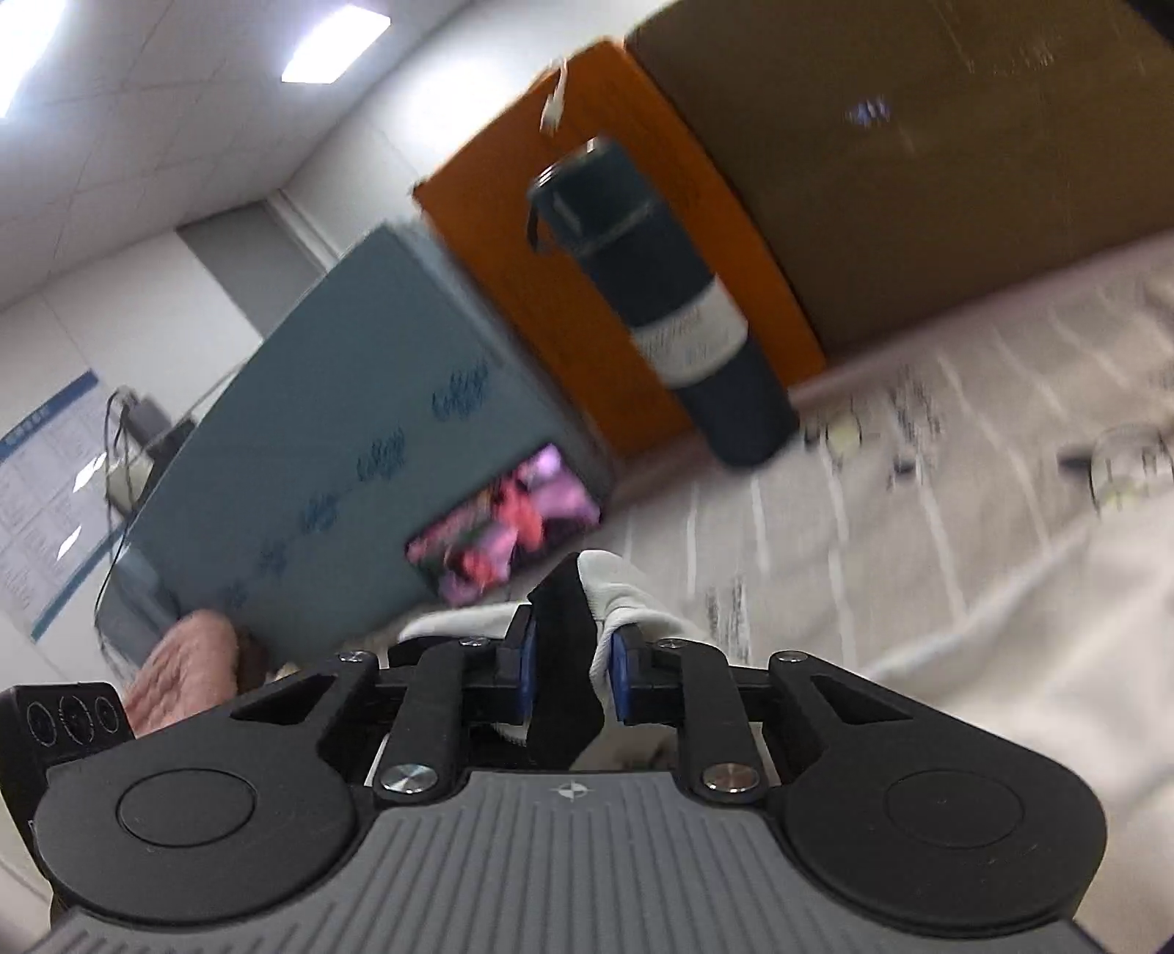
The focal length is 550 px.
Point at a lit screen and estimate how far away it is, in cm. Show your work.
Location: (506, 528)
Opposite edges: (477, 495), (525, 564)
Size in pixels = sqrt((525 - 477)^2 + (564 - 495)^2) = 84 px
True size ≈ 6.7 cm
Depth = focal length * true size / size in pixels = 550 * 6.7 / 84 = 43.9 cm
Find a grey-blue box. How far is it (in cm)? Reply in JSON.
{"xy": [330, 455], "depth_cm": 42.2}
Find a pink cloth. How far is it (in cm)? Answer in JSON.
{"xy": [183, 668], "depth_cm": 42.6}
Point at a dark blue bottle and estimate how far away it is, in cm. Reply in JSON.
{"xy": [660, 308], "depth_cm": 29.7}
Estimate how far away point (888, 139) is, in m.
0.253
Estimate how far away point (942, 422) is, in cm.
24.7
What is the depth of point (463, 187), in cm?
34.3
